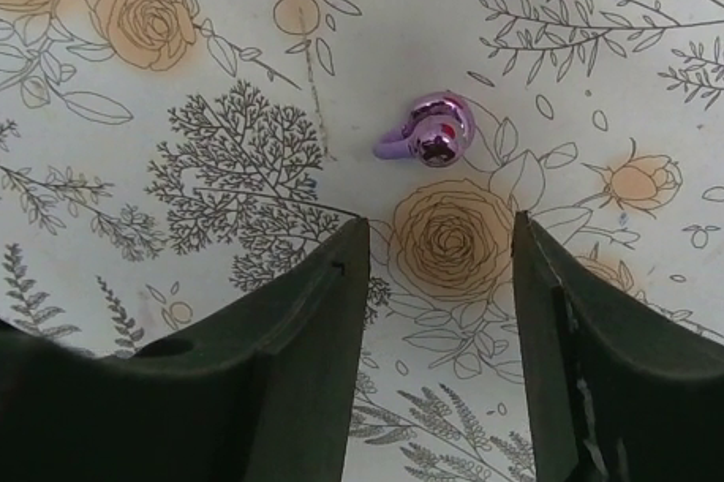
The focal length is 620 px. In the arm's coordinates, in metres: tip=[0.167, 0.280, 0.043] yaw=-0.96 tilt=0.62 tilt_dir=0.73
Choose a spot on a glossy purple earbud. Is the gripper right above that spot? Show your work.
Glossy purple earbud: pixel (437, 135)
Going straight down, the gripper lands at: (451, 194)
Error right in the image ~ -0.001 m
Error up in the image ~ 0.024 m
Image right, in the arm's axes = (cos(yaw), sin(yaw)) = (cos(-0.96), sin(-0.96)) = (0.574, -0.819)
Image up, in the arm's axes = (-sin(yaw), cos(yaw)) = (0.819, 0.574)
Move = error right * image right + error up * image up = -0.001 * (0.574, -0.819) + 0.024 * (0.819, 0.574) = (0.019, 0.015) m
Target = tip + move = (0.167, 0.280) + (0.019, 0.015) = (0.186, 0.295) m
Length of the move = sqrt(0.019**2 + 0.015**2) = 0.024 m
Lined up (within 0.02 m)? 0.024 >= 0.02, so no
